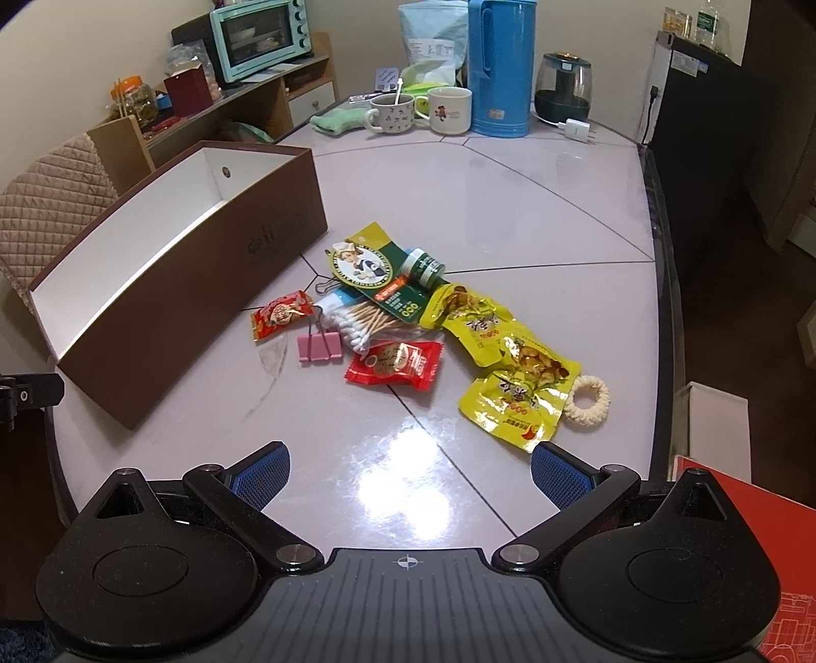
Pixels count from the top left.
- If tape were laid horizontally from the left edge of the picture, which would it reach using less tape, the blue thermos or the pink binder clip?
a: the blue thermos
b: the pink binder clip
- b
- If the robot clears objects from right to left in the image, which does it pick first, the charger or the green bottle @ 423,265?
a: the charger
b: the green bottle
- a
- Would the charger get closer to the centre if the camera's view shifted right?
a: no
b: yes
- b
